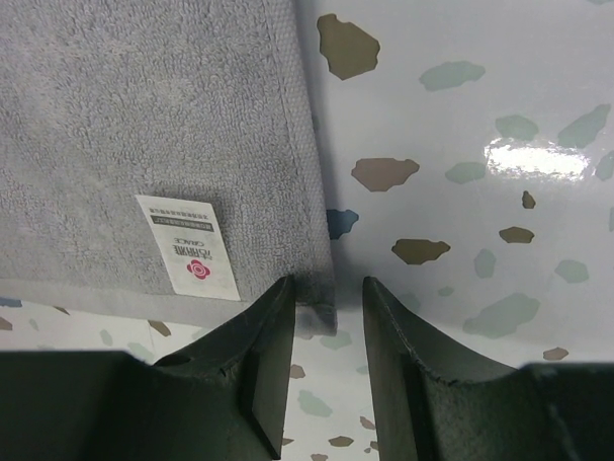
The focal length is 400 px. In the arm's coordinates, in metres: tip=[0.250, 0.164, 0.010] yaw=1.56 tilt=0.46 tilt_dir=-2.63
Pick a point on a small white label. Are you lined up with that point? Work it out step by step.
Small white label: at (185, 228)
Spot straight below the gripper: (330, 282)
Error right in the image ≈ -0.058 m
Error up in the image ≈ 0.016 m
Image right, in the arm's axes = (cos(yaw), sin(yaw)) = (cos(1.56), sin(1.56)) = (0.011, 1.000)
Image up, in the arm's axes = (-sin(yaw), cos(yaw)) = (-1.000, 0.011)
Move = error right × image right + error up × image up = -0.058 × (0.011, 1.000) + 0.016 × (-1.000, 0.011) = (-0.017, -0.058) m
Target = tip + move = (0.250, 0.164) + (-0.017, -0.058) = (0.233, 0.106) m
Length of the move = √((-0.017)² + (-0.058)²) = 0.060 m
Lined up (within 0.02 m)? 0.060 ≥ 0.02, so no
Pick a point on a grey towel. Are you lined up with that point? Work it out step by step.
Grey towel: at (167, 93)
Spot straight below the gripper: (330, 282)
Error right in the image ≈ -0.054 m
Error up in the image ≈ 0.067 m
Image right, in the arm's axes = (cos(yaw), sin(yaw)) = (cos(1.56), sin(1.56)) = (0.011, 1.000)
Image up, in the arm's axes = (-sin(yaw), cos(yaw)) = (-1.000, 0.011)
Move = error right × image right + error up × image up = -0.054 × (0.011, 1.000) + 0.067 × (-1.000, 0.011) = (-0.068, -0.053) m
Target = tip + move = (0.250, 0.164) + (-0.068, -0.053) = (0.182, 0.111) m
Length of the move = √((-0.068)² + (-0.053)²) = 0.086 m
Lined up (within 0.02 m)? 0.086 ≥ 0.02, so no
